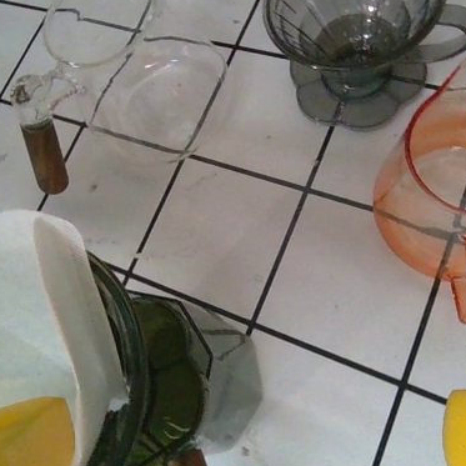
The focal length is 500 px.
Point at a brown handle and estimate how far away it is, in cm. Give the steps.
Location: (40, 136)
Opposite edges: (31, 161), (61, 153)
Size in the image = sqrt((61 - 31)^2 + (161 - 153)^2) = 31 px
True size: about 2.0 cm
Depth = focal length * true size / size in the image = 500 * 2.0 / 31 = 32.3 cm
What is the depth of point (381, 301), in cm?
30.9
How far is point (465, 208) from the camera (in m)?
0.313
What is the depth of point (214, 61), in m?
0.397
